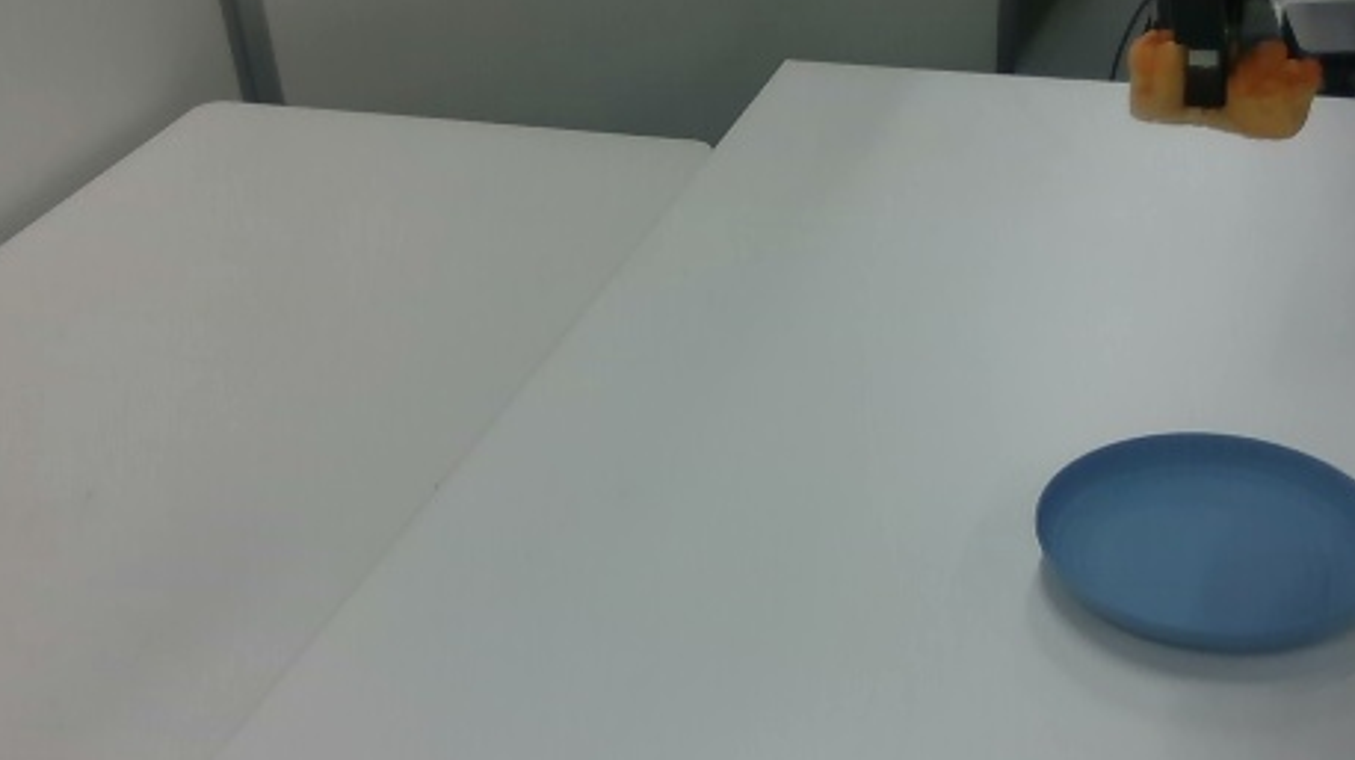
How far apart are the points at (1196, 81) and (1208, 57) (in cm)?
1.5
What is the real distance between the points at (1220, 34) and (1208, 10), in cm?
2.4
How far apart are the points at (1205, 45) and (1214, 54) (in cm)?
1.8
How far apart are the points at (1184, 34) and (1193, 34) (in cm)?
0.5
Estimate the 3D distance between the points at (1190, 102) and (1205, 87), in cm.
1.3
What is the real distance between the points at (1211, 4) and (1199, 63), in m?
0.061
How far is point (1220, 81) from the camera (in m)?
1.021
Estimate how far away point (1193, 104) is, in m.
1.036
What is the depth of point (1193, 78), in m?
1.020
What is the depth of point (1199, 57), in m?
1.012
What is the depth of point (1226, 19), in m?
0.993
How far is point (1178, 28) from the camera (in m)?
0.983
